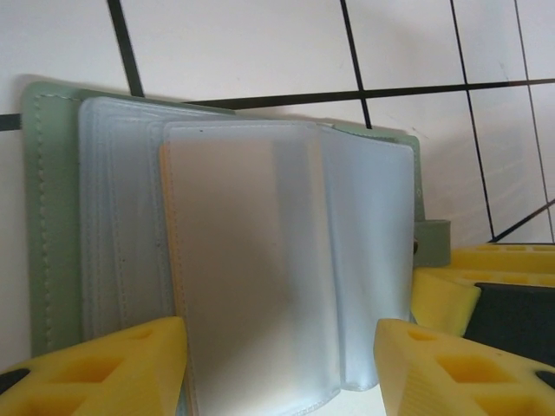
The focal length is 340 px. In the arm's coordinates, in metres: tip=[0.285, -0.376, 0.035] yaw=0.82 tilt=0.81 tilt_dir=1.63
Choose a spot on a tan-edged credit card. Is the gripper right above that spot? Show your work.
Tan-edged credit card: pixel (234, 260)
Spot straight below the gripper: (249, 323)
Gap right in the image ≈ -0.005 m
Gap up in the image ≈ 0.020 m
Image right, in the arm's axes = (cos(yaw), sin(yaw)) = (cos(0.82), sin(0.82)) = (0.682, 0.731)
Image up, in the arm's axes = (-sin(yaw), cos(yaw)) = (-0.731, 0.682)
Move = gap right × image right + gap up × image up = -0.005 × (0.682, 0.731) + 0.020 × (-0.731, 0.682) = (-0.018, 0.010) m
Target = tip + move = (0.285, -0.376) + (-0.018, 0.010) = (0.267, -0.366) m
Distance to move = √((-0.018)² + 0.010²) = 0.021 m
Lined up (within 0.02 m)? 0.021 ≥ 0.02, so no
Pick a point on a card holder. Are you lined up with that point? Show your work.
Card holder: pixel (52, 217)
Spot straight below the gripper: (249, 323)
Gap right in the image ≈ -0.053 m
Gap up in the image ≈ 0.032 m
Image right, in the arm's axes = (cos(yaw), sin(yaw)) = (cos(0.82), sin(0.82)) = (0.682, 0.731)
Image up, in the arm's axes = (-sin(yaw), cos(yaw)) = (-0.731, 0.682)
Move = gap right × image right + gap up × image up = -0.053 × (0.682, 0.731) + 0.032 × (-0.731, 0.682) = (-0.060, -0.017) m
Target = tip + move = (0.285, -0.376) + (-0.060, -0.017) = (0.225, -0.393) m
Distance to move = √((-0.060)² + (-0.017)²) = 0.062 m
Lined up (within 0.02 m)? 0.062 ≥ 0.02, so no
